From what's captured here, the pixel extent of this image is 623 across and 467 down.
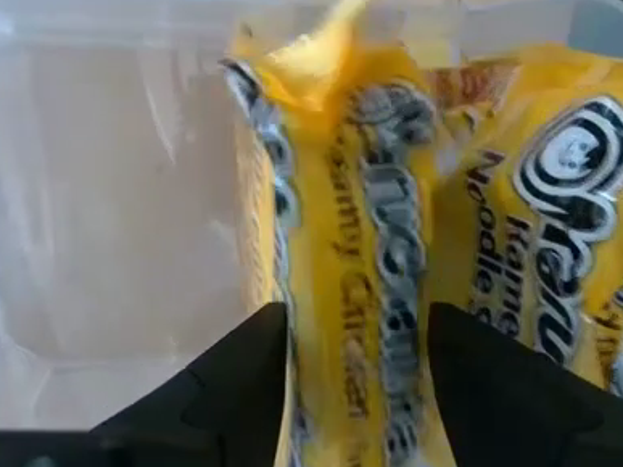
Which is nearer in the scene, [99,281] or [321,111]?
[321,111]

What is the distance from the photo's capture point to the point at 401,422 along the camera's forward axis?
10.2 centimetres

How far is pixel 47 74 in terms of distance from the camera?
0.580 feet

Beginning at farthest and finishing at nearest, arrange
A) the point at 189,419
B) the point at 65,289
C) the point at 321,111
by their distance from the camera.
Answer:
the point at 65,289 > the point at 321,111 > the point at 189,419

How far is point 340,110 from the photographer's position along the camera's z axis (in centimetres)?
8.7

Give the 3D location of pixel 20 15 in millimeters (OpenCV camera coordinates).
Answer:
(-96, -72, 171)

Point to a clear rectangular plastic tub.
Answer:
(41, 200)

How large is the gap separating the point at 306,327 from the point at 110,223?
124 millimetres

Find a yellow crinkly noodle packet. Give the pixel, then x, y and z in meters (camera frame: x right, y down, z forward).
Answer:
(346, 266), at (0.006, 0.006, 0.093)

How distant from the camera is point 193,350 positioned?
0.21 meters

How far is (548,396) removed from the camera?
2.62 inches

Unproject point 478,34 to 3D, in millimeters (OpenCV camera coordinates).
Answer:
(63, -75, 197)

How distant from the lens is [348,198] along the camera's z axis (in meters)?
0.09

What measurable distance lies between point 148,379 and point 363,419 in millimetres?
136

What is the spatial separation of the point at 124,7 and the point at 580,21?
17.0 cm

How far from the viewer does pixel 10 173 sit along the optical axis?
182 mm

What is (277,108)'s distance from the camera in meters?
0.09

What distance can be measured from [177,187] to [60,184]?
41 millimetres

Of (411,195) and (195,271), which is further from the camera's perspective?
(195,271)
